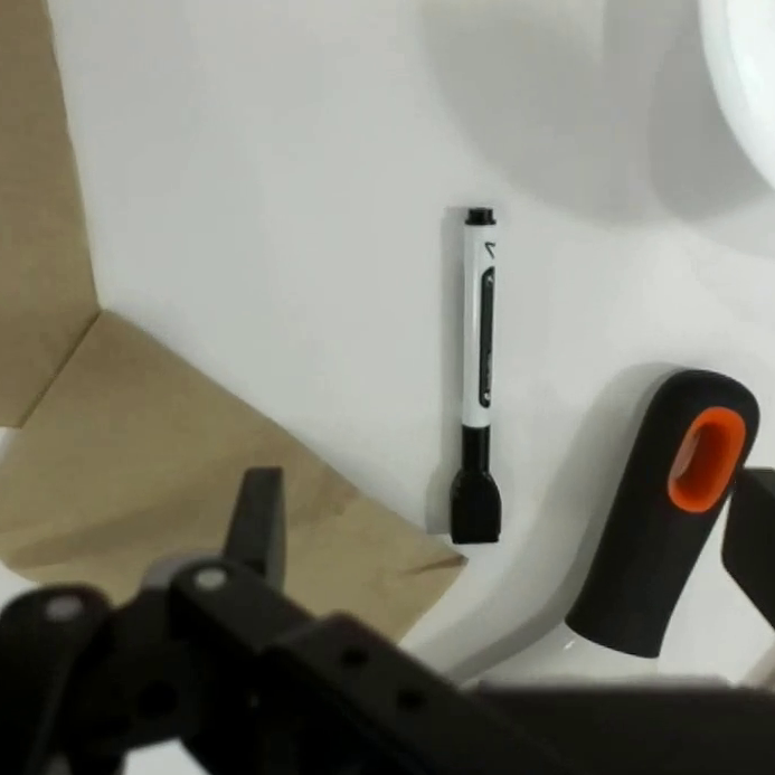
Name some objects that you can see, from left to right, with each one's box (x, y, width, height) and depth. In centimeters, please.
black and white marker: [451, 208, 50, 336]; 30.5 cm
black handled utensil: [486, 370, 273, 310]; 28.8 cm

